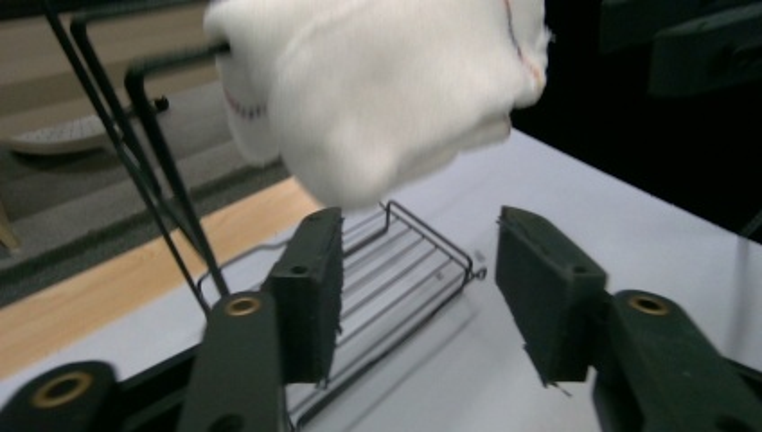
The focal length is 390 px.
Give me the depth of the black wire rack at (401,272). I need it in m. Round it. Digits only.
0.39

